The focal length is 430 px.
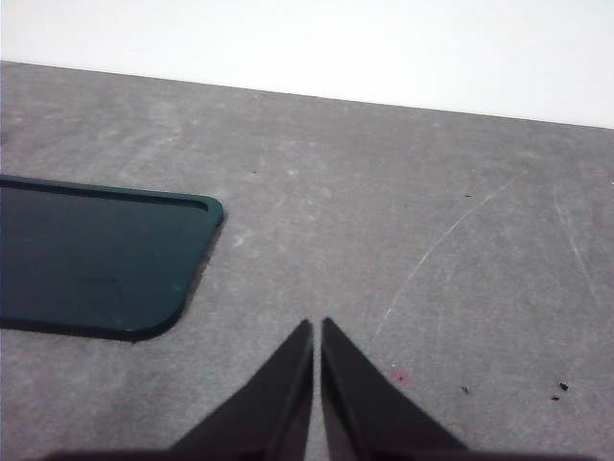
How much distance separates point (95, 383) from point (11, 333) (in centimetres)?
6.7

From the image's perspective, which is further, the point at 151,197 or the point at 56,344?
the point at 151,197

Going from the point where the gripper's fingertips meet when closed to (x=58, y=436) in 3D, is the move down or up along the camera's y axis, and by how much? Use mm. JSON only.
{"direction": "down", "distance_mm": 70}

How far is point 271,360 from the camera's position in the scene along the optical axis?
3.80 inches

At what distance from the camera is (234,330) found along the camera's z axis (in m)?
0.274

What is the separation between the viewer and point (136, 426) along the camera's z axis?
0.216 meters

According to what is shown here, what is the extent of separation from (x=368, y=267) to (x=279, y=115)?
342 millimetres

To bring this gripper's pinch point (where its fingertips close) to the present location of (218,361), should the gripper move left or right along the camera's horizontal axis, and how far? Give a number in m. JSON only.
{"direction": "left", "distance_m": 0.057}

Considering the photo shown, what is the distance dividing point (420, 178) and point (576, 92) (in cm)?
36.6

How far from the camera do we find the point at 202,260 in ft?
1.073

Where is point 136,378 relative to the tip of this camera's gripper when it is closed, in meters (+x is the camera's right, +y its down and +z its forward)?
(-0.099, 0.052, 0.115)

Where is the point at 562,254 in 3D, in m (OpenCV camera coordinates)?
(0.219, 0.022, 0.385)

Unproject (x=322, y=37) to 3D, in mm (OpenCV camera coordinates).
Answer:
(12, -290, 657)

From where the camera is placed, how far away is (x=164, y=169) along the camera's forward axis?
0.443m

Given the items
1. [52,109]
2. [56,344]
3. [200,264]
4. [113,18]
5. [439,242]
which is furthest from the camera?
[113,18]

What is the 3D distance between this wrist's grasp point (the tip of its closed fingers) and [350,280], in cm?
20.4

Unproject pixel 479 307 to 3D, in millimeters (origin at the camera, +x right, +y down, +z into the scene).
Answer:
(119, 57, 315)

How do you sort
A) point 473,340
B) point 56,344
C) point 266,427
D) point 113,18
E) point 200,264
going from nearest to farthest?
point 266,427, point 56,344, point 473,340, point 200,264, point 113,18

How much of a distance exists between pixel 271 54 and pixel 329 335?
0.644 m

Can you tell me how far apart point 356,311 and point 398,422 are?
0.227 m

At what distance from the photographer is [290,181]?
45.1 centimetres

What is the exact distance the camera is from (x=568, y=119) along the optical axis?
691 millimetres

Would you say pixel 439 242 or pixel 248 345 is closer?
pixel 248 345

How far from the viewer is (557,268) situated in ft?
1.199

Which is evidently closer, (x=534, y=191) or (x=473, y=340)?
(x=473, y=340)

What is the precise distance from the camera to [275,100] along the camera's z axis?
667mm

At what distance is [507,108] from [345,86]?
0.258 meters
